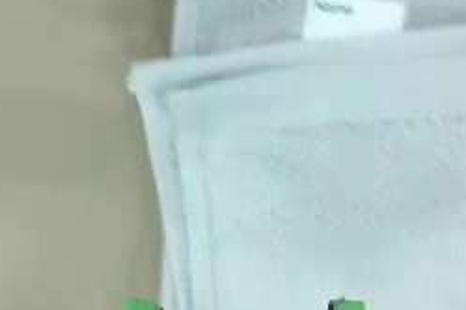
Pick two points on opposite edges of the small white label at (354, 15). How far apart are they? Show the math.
Real span: about 3.2 cm
Edge pixels: (306, 15), (407, 15)
Apparent span = 407 - 306 = 101 px
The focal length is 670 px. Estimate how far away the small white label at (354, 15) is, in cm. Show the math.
Depth = focal length * real span / apparent span = 670 * 3.2 / 101 = 21.2 cm
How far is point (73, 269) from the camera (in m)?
0.257
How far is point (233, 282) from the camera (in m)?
0.232
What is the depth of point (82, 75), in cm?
23.3
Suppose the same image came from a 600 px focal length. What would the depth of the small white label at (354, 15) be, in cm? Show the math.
Depth = focal length * real span / apparent span = 600 * 3.2 / 101 = 19.0 cm
